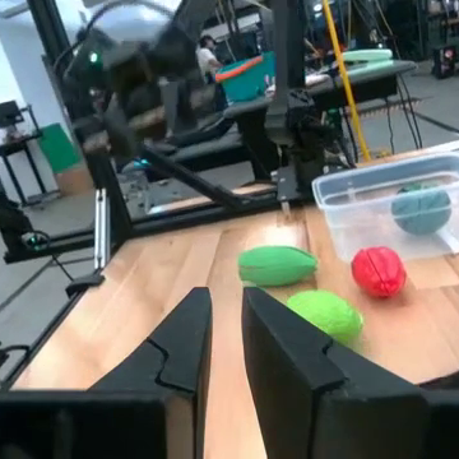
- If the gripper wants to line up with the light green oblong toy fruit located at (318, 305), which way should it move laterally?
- Right
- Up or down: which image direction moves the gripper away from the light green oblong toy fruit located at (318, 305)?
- Up
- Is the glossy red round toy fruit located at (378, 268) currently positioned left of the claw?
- No
